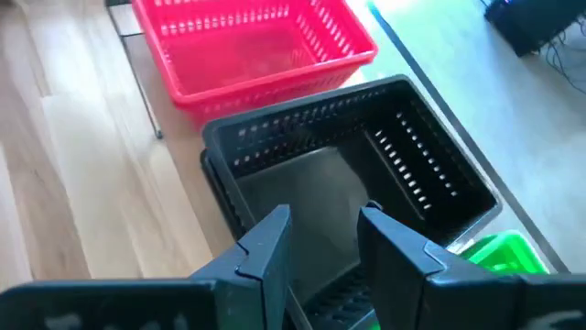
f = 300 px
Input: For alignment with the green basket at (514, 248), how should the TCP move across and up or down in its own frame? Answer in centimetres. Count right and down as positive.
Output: [+12.3, +5.6]
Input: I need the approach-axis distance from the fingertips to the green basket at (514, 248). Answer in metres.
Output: 0.056
